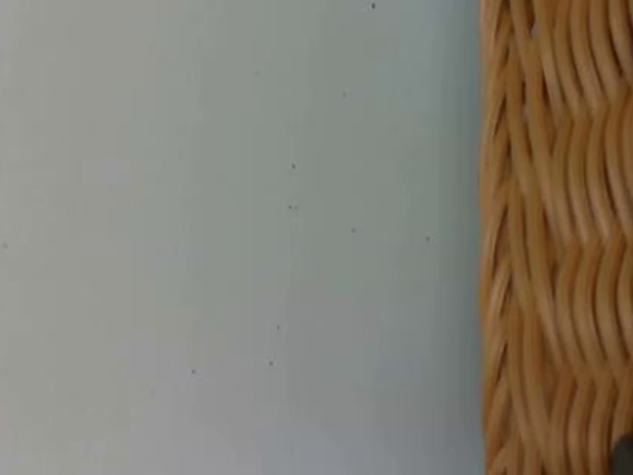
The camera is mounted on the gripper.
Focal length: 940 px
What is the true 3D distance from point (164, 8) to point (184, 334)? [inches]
3.4 inches
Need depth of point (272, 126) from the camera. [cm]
24.9 centimeters
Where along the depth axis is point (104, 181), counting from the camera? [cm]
23.4 centimeters
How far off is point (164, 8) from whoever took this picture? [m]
0.252 meters
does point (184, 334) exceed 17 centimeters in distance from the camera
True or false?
true
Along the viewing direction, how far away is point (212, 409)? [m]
0.234 meters
